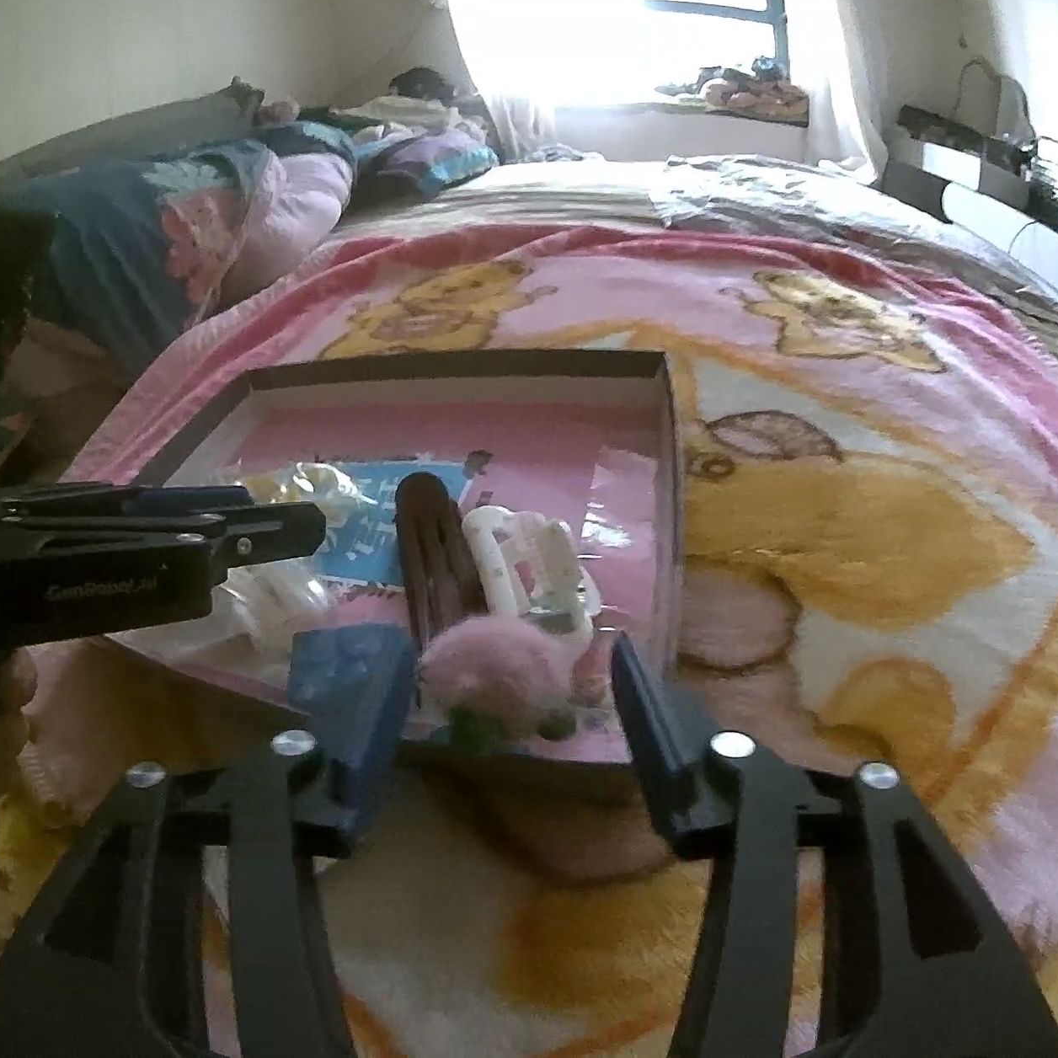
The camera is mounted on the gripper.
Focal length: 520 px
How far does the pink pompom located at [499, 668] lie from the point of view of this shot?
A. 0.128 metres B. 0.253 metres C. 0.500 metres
A. 0.128 metres
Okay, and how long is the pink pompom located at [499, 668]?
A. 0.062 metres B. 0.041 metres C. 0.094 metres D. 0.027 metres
B. 0.041 metres
